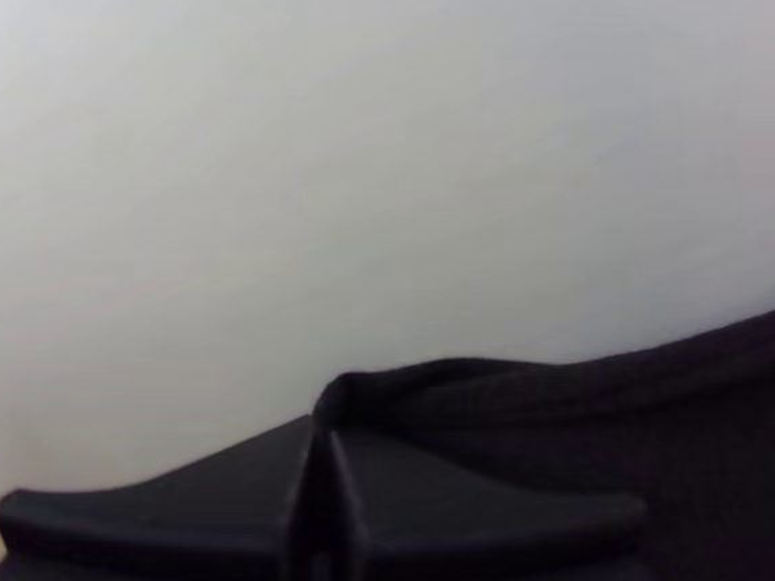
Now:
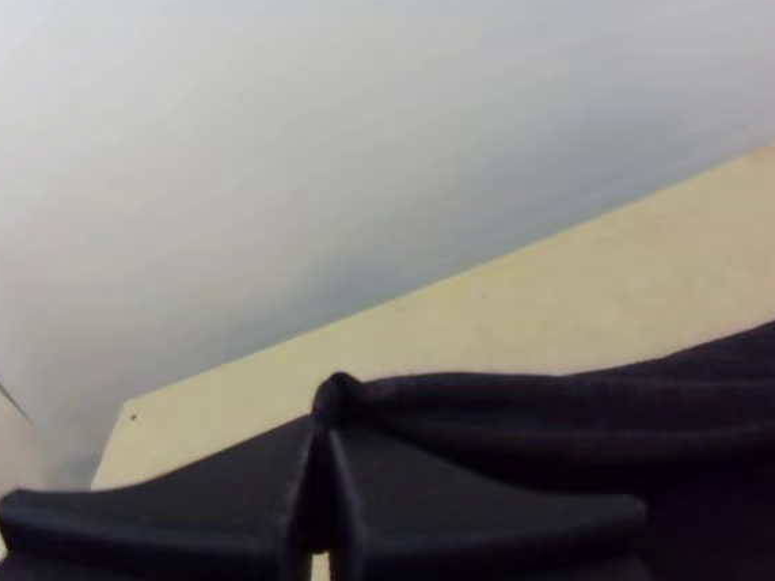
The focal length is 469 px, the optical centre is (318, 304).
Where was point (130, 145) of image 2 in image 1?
[164, 360]
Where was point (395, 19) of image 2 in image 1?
[454, 277]
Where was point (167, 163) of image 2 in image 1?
[201, 385]
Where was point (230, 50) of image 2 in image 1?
[278, 289]
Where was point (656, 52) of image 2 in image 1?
[701, 297]
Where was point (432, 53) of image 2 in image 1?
[485, 313]
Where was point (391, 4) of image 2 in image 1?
[452, 260]
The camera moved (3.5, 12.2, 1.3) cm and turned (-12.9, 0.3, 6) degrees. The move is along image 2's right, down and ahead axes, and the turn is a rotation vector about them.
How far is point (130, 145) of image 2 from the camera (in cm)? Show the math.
In image 1: (164, 360)
Lens distortion: too large to triangulate
Depth ≈ 39.9 cm
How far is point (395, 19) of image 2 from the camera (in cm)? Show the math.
In image 1: (454, 277)
Lens distortion: too large to triangulate
Depth ≈ 33.2 cm
